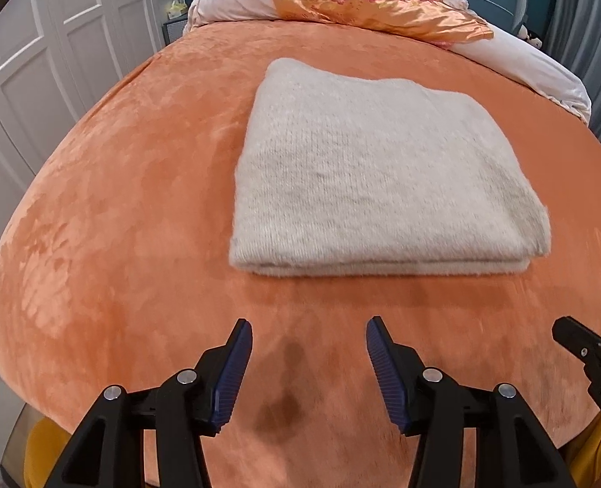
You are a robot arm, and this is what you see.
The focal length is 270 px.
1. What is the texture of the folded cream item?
It has a soft, fuzzy knitted texture.
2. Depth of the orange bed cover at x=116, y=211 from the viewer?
Approx. 214mm
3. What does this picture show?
A folded cream knitted item lies on an orange bed cover, with black gripper fingers in the foreground and pillows at the far end.
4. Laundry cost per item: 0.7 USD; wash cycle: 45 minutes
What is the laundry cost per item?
The laundry cost per item is 0.7 USD.
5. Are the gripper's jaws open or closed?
Open
